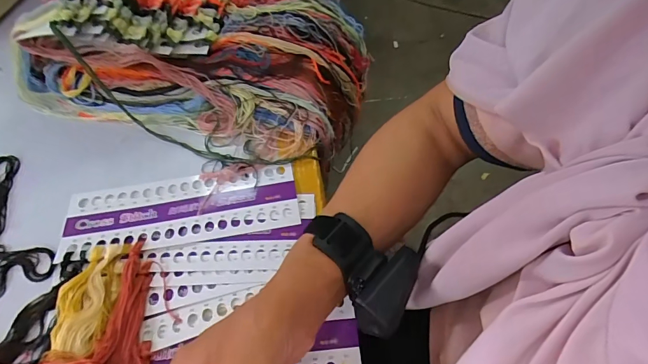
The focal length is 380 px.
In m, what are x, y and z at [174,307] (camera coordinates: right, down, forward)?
(-0.138, 0.116, 0.353)

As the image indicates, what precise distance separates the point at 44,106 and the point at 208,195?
0.278 m

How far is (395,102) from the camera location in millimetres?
1432

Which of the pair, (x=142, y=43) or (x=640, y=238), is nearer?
(x=640, y=238)

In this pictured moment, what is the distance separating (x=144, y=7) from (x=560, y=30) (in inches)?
17.02

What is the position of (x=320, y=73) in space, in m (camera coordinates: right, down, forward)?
(-0.004, -0.136, 0.478)

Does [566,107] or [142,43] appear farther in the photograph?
[142,43]

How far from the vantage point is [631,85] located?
0.592ft

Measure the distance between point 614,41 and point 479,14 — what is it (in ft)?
6.064

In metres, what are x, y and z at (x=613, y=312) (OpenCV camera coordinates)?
(0.122, 0.055, 0.161)

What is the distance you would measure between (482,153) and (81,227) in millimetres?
397

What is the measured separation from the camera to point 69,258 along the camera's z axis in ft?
1.230

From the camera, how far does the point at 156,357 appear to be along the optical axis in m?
0.331

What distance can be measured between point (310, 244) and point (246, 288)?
0.367ft

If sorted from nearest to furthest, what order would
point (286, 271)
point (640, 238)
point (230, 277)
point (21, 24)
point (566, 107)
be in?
point (640, 238), point (566, 107), point (286, 271), point (230, 277), point (21, 24)

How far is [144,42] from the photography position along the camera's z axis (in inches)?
17.27

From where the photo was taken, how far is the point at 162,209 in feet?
1.353

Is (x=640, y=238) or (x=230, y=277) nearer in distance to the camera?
(x=640, y=238)

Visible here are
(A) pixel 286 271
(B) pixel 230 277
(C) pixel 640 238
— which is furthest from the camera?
(B) pixel 230 277

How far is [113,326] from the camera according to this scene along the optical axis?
338 millimetres

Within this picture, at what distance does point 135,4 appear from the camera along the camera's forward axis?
1.442 feet

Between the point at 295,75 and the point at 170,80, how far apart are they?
155 millimetres

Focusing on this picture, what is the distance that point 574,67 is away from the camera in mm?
193
